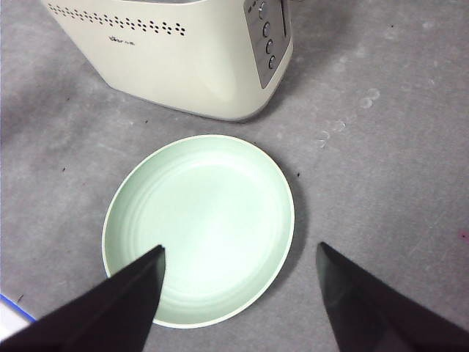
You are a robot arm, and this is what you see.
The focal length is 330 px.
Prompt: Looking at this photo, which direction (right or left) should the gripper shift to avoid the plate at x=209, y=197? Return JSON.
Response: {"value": "right"}

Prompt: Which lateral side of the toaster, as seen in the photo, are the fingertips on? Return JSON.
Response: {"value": "right"}

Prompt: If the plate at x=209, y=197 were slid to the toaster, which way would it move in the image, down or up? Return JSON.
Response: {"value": "up"}

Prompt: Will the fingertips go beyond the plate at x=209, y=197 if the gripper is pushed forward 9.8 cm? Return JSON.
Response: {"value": false}

